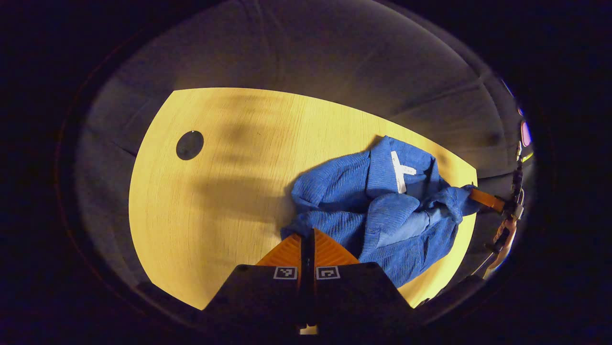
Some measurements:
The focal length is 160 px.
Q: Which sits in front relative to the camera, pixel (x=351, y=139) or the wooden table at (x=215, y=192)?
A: wooden table at (x=215, y=192)
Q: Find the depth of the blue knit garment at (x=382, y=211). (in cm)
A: 19.9
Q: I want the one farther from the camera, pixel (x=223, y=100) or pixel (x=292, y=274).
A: pixel (x=223, y=100)
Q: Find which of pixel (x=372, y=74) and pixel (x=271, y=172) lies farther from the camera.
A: pixel (x=271, y=172)
